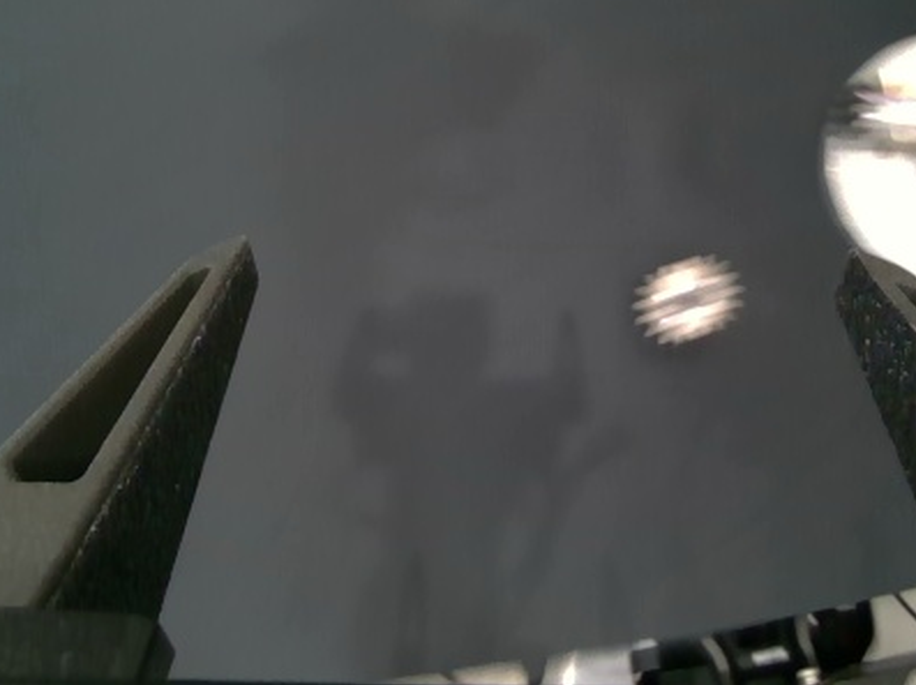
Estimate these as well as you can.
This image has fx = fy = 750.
Operator: how wide is the smaller gear near (686,305), more than 13 cm? Format: JSON
Robot: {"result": false}
Operator: If I'm looking through this camera, how far away is the smaller gear near (686,305) (centimeters)? Format: JSON
Robot: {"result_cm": 42.2}
